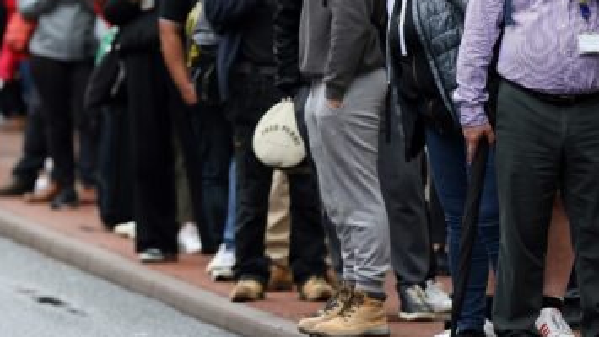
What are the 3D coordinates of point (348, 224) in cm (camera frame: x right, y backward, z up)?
(21, -1947, -24)

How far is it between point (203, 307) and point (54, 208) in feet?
30.3

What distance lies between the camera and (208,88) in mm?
22747

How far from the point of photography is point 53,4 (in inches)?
1176

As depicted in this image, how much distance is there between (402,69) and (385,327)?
1597 millimetres

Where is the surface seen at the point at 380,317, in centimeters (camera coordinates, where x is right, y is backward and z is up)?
(34, -1954, -63)

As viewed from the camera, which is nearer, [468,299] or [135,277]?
[468,299]

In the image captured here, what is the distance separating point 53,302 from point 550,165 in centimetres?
714

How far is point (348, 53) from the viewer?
1907 centimetres

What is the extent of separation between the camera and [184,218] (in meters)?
26.8

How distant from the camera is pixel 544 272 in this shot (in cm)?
1748

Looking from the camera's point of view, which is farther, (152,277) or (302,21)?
(152,277)

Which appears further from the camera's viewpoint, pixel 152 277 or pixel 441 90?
pixel 152 277

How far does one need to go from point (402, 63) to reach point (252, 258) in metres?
3.81

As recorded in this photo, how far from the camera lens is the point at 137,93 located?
24990mm

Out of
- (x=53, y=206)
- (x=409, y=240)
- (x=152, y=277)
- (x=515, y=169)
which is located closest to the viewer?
(x=515, y=169)

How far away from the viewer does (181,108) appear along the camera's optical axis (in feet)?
81.6

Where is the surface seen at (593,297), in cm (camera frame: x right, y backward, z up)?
(108, -1702, -47)

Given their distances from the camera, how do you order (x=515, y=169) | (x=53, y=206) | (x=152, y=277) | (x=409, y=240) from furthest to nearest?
(x=53, y=206)
(x=152, y=277)
(x=409, y=240)
(x=515, y=169)

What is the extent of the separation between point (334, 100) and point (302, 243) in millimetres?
2866

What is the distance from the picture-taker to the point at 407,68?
60.1 feet

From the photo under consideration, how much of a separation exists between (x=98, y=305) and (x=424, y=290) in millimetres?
2988

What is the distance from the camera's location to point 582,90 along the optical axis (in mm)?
16627
